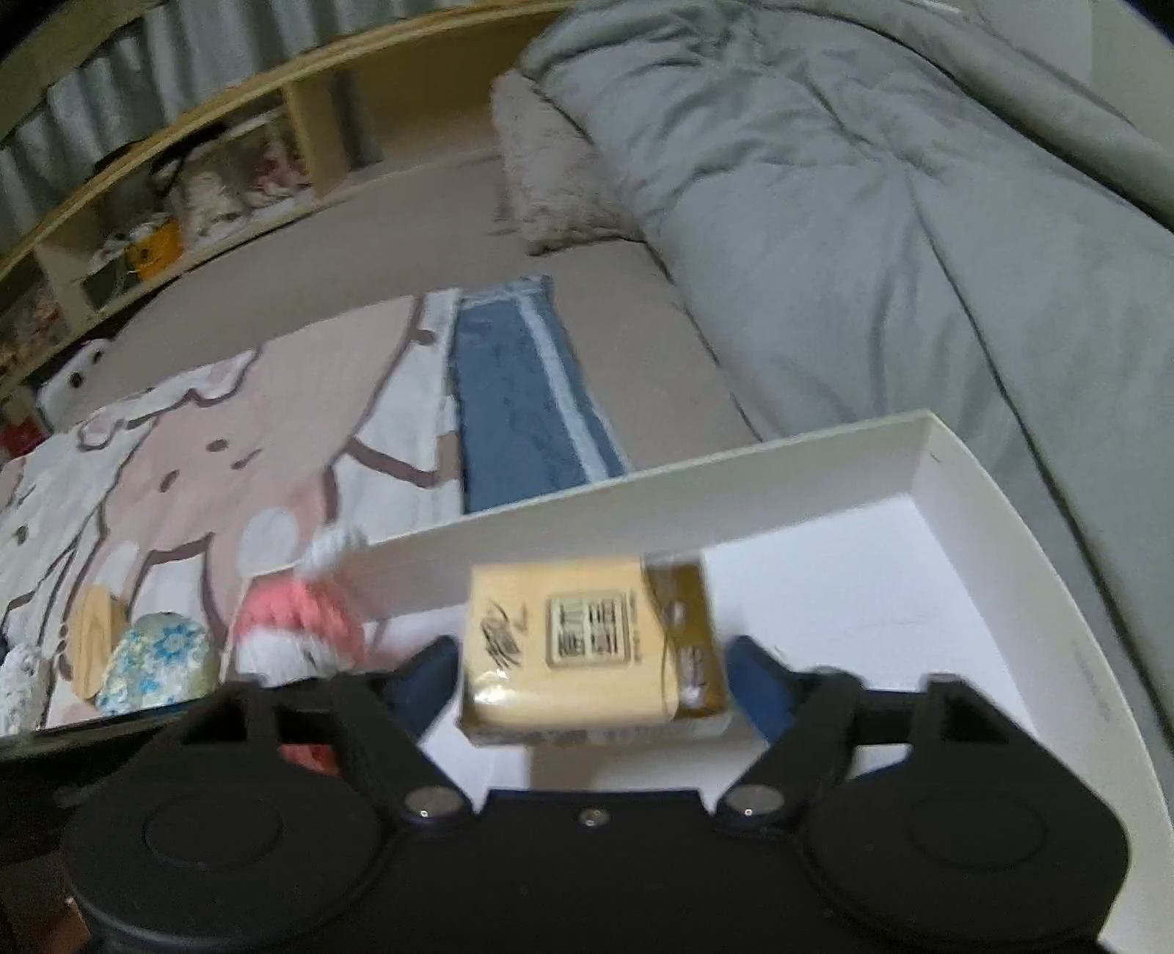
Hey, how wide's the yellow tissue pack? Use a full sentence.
The estimated width of the yellow tissue pack is 5.8 cm.

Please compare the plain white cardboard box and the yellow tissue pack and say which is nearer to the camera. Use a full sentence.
From the camera's viewpoint, the closer of the plain white cardboard box and the yellow tissue pack is the yellow tissue pack.

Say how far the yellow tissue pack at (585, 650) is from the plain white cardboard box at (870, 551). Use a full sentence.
Measured in 3D, the distance from the yellow tissue pack at (585, 650) to the plain white cardboard box at (870, 551) is 16.1 cm.

